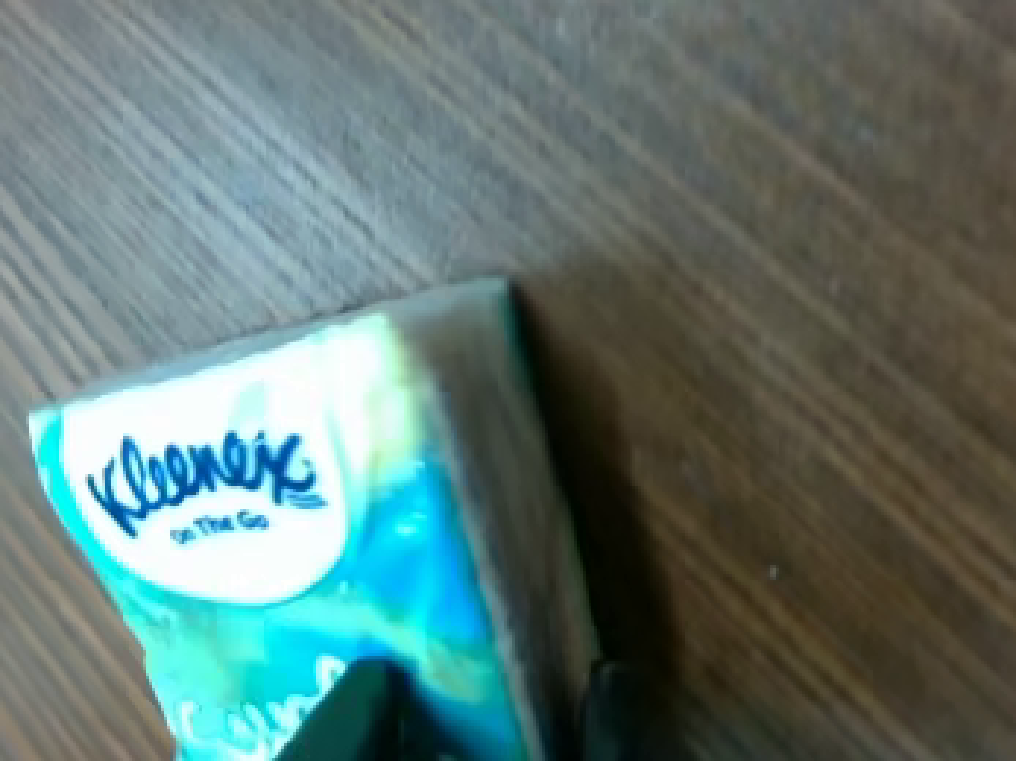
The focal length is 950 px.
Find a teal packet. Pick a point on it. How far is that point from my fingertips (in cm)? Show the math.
Where the fingertips would meet: at (486, 703), depth: about 9.5 cm
Teal packet: at (300, 484), depth: about 8.1 cm
Ahead = object depth - fingertip depth = 8.1 - 9.5 = -1.4 cm
Right of the fingertips: about -1.6 cm
Down from the fingertips: about -2.4 cm
Distance = sqrt(ahead^2 + right^2 + down^2) = sqrt((-1.4)^2 + (-1.6)^2 + (-2.4)^2) = 3.2 cm
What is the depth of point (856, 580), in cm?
8.7
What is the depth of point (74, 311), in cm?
13.8
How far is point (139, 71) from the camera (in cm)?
11.9
